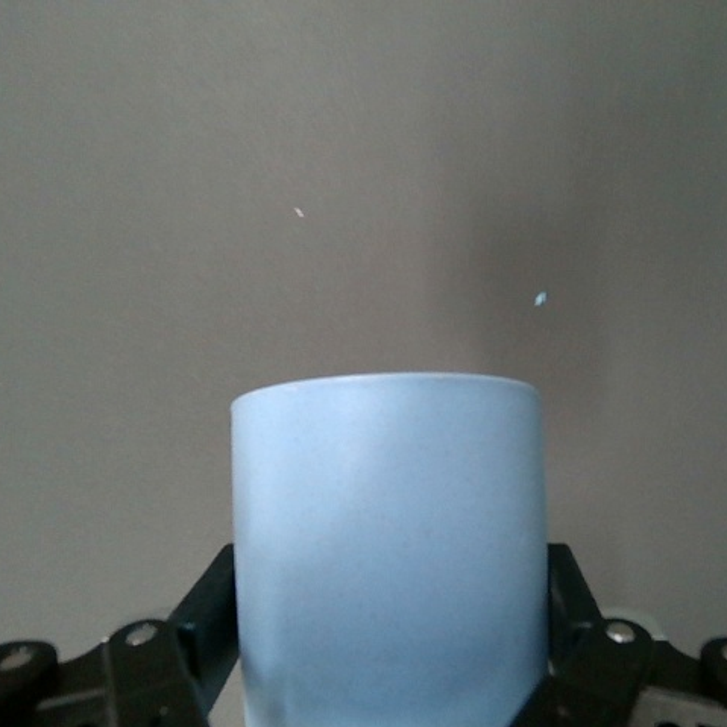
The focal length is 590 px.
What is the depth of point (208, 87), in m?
0.346
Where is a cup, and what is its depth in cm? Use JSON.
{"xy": [387, 492], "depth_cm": 10.7}
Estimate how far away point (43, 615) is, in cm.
34.4
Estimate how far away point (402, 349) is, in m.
0.344
